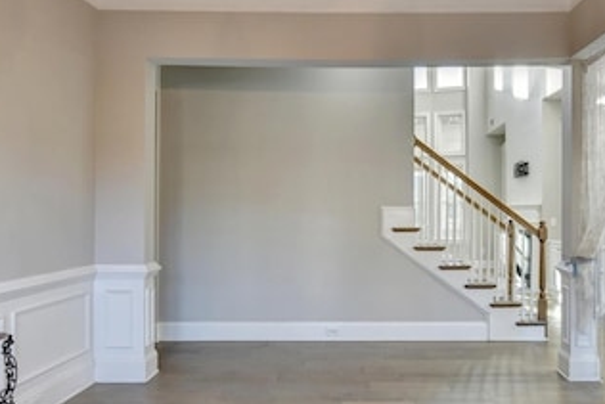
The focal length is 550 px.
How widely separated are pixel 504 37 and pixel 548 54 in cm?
37

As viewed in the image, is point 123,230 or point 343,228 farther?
point 343,228

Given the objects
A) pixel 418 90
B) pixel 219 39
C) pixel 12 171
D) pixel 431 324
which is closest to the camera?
pixel 12 171

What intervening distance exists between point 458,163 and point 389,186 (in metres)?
7.01

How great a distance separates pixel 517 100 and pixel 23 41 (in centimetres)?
796

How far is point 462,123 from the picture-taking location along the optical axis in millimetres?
11985

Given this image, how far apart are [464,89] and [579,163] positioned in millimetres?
8323

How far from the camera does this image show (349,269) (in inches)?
220

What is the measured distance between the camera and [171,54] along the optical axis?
4.48 meters

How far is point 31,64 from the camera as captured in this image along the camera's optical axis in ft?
12.4

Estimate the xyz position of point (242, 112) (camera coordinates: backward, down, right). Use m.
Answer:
(-5.76, -0.92, -0.57)

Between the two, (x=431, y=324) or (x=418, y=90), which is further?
(x=418, y=90)

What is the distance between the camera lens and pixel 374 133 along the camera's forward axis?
561 centimetres

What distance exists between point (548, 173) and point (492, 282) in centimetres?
367

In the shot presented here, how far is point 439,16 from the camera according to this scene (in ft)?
13.5

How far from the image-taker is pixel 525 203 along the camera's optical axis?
914cm

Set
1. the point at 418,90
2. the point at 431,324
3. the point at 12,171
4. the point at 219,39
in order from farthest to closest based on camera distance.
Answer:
1. the point at 418,90
2. the point at 431,324
3. the point at 219,39
4. the point at 12,171

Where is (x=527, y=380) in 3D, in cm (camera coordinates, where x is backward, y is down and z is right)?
(-407, 140, 178)

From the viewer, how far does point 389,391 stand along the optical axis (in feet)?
13.0

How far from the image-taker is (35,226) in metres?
3.84

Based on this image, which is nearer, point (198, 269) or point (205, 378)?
point (205, 378)

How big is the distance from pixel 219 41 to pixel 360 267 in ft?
8.41

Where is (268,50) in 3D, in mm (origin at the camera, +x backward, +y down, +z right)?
(-4344, -1172, -226)
